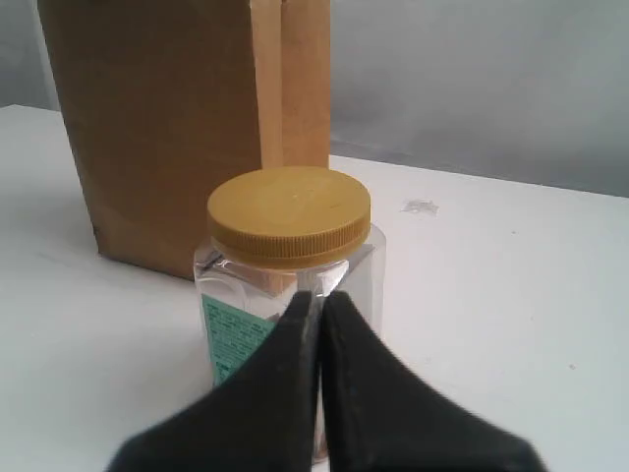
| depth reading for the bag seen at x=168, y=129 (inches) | 15.8 |
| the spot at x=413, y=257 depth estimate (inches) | 20.3 |
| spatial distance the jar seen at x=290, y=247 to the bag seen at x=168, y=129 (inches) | 8.5 |
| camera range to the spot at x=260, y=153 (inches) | 14.9 |
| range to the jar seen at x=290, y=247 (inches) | 9.3 |
